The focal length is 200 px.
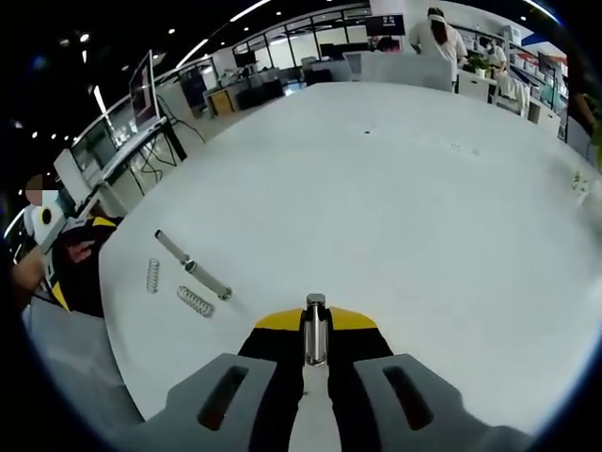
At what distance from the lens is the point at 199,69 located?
10.942ft

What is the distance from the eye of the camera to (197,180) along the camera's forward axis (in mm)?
380

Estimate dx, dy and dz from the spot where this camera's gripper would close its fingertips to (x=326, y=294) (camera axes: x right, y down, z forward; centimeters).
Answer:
(1.1, 0.1, 3.9)

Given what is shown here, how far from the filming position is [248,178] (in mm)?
325

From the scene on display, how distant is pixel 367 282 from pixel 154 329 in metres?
0.253

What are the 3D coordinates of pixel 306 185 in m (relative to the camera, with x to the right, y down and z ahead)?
(-0.004, -0.052, 0.275)

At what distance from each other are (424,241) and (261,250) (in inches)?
6.77

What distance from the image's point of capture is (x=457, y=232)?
0.560 feet

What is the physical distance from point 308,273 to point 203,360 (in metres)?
0.138

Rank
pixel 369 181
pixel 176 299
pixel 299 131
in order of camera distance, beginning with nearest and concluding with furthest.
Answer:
pixel 176 299 < pixel 369 181 < pixel 299 131

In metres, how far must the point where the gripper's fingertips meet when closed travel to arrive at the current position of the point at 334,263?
0.066

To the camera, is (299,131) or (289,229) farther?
(299,131)

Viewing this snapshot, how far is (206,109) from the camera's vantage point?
13.404ft

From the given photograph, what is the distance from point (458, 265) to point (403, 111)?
439 millimetres

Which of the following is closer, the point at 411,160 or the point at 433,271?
the point at 433,271

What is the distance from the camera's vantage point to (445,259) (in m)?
0.156

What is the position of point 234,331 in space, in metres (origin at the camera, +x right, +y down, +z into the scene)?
(-0.069, 0.101, 0.154)

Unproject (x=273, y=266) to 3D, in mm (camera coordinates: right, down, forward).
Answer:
(-37, 44, 197)

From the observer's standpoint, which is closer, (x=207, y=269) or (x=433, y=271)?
(x=433, y=271)

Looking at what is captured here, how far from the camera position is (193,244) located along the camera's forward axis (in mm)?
246

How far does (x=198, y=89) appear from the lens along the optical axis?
12.018 ft

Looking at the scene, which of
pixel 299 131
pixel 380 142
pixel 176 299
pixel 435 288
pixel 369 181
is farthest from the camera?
pixel 299 131

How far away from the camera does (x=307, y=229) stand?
220 mm

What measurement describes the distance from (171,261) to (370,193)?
11.32 inches

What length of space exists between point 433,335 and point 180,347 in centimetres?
23.9

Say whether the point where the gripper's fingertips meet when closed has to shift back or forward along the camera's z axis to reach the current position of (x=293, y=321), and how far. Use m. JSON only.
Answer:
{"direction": "back", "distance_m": 0.033}

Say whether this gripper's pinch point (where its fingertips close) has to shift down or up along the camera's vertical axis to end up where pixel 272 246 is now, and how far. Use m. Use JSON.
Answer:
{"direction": "up", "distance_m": 0.036}
